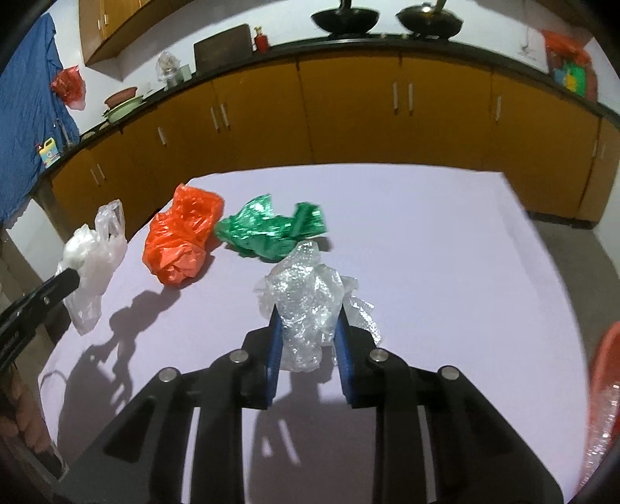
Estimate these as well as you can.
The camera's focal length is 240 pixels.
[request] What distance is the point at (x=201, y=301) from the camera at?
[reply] 20.8 centimeters.
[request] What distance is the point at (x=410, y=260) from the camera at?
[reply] 20.5 centimeters.
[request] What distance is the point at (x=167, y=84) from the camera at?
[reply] 106.5 centimeters.
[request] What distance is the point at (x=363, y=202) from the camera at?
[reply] 28.2 centimeters.
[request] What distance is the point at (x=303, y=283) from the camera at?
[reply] 11.5 centimeters.
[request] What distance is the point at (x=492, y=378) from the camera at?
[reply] 11.2 centimeters.
